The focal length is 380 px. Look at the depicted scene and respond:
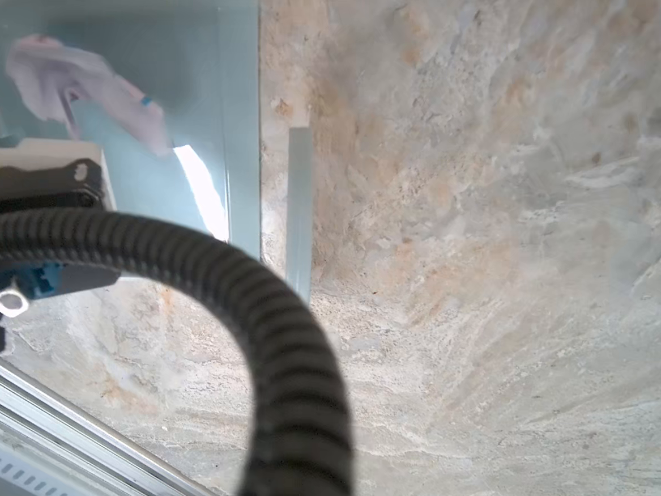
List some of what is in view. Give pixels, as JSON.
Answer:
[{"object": "paper scraps", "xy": [87, 88]}, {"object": "dustpan", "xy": [217, 52]}]

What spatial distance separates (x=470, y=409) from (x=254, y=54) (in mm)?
260

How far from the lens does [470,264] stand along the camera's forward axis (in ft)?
0.762

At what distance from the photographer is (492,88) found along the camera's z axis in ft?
0.637

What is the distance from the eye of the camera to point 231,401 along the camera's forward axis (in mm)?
271

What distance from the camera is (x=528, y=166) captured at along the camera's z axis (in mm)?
210

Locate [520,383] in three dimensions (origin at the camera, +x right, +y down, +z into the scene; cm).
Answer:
(13.1, 9.1, 27.6)

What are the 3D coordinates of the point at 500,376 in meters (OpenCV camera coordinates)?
(0.116, 0.085, 0.271)

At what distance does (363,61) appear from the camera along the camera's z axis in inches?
7.27

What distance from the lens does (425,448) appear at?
0.303 meters

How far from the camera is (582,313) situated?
0.826 ft

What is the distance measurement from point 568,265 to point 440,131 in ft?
0.357

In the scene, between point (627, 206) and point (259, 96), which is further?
point (627, 206)

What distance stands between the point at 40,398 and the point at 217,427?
13.9cm

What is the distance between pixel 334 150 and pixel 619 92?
5.02 inches

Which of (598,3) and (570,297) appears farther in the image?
(570,297)

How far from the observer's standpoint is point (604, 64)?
194mm

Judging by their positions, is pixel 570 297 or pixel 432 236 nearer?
pixel 432 236
